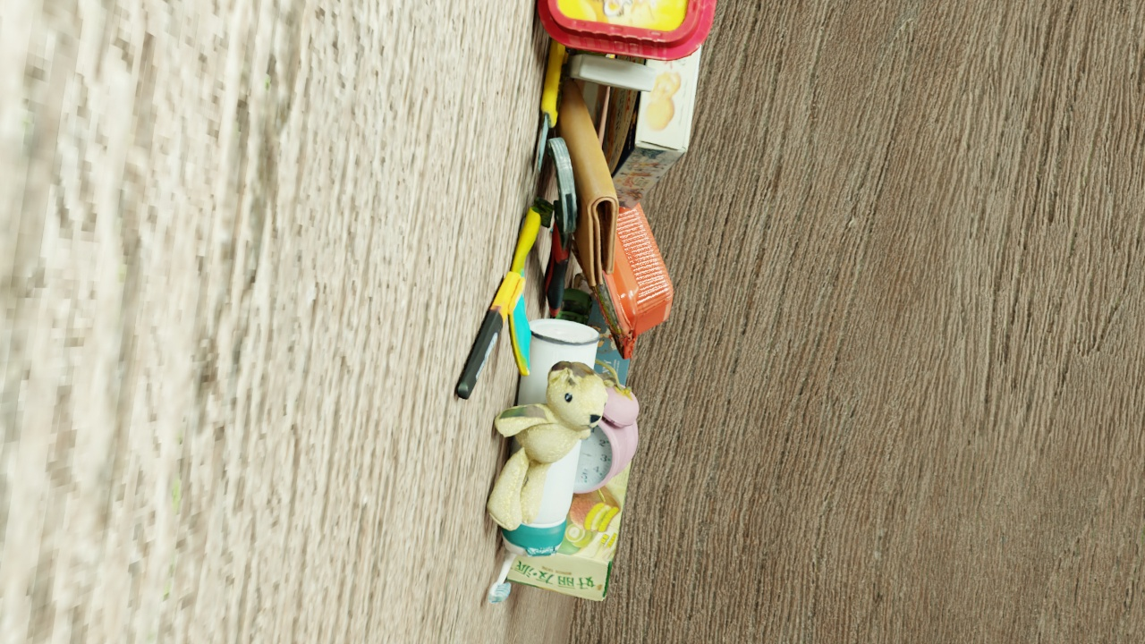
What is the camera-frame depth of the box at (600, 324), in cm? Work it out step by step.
Opposite edges: (572, 282), (626, 383)
Real size across the line of sight ≈ 15.0 cm
Size in the image = √((626 - 572)² + (383 - 282)²) = 115 px
Focal length ≈ 820 px
Depth = focal length × real size / size in the image = 820 × 15.0 / 115 = 107.0 cm
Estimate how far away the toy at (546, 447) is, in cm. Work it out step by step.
Opposite edges: (590, 366), (490, 518)
Real size across the line of sight ≈ 15.1 cm
Size in the image = √((590 - 490)² + (518 - 366)²) = 182 px
Depth = focal length × real size / size in the image = 820 × 15.1 / 182 = 68.0 cm
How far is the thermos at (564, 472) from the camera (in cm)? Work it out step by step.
Opposite edges: (565, 321), (526, 553)
Real size across the line of sight ≈ 22.1 cm
Size in the image = √((565 - 526)² + (553 - 321)²) = 235 px
Depth = focal length × real size / size in the image = 820 × 22.1 / 235 = 77.1 cm
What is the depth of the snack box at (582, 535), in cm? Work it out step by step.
Opposite edges: (628, 467), (599, 600)
Real size across the line of sight ≈ 16.2 cm
Size in the image = √((628 - 599)² + (600 - 467)²) = 136 px
Depth = focal length × real size / size in the image = 820 × 16.2 / 136 = 97.7 cm
